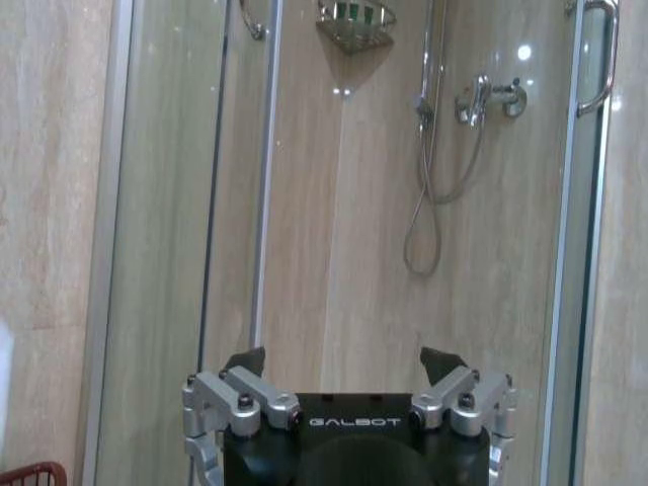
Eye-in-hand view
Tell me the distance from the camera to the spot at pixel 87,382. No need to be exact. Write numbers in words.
sixty-seven centimetres

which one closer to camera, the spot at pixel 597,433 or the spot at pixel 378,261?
the spot at pixel 597,433

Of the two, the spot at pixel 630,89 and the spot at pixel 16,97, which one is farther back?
the spot at pixel 630,89

